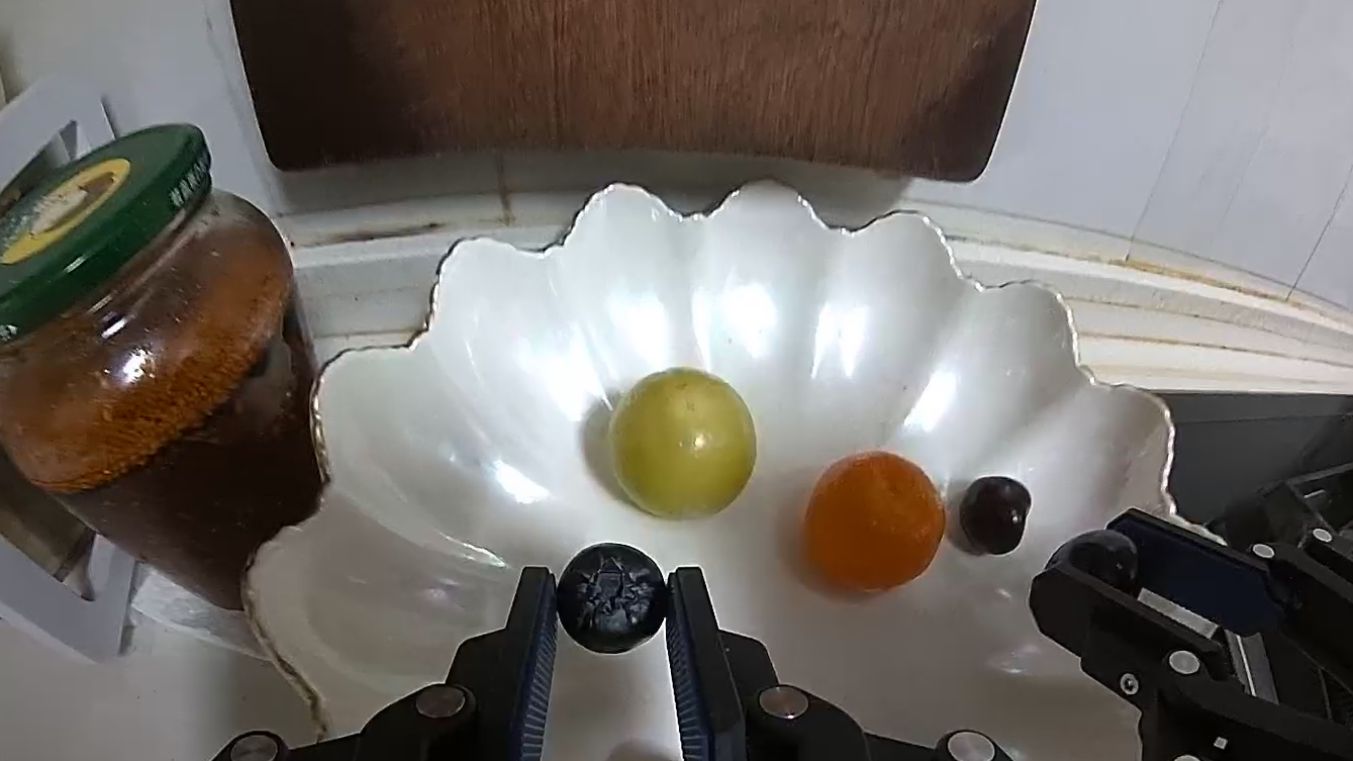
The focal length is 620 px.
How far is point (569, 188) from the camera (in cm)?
24.1
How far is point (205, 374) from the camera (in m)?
0.122
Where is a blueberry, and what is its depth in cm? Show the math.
Location: (614, 590)
Opposite edges: (612, 543), (612, 652)
Size in pixels = 652 - 543 = 109 px
Actual size: about 2.2 cm
Depth = focal length * actual size / size in pixels = 620 * 2.2 / 109 = 12.5 cm
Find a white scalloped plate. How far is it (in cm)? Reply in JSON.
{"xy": [463, 445], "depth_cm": 19.4}
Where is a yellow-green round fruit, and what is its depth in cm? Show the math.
Location: (681, 436)
Opposite edges: (682, 368), (682, 517)
Size in pixels = 517 - 368 = 149 px
Actual size: about 4.7 cm
Depth = focal length * actual size / size in pixels = 620 * 4.7 / 149 = 19.6 cm
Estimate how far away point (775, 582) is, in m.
0.193
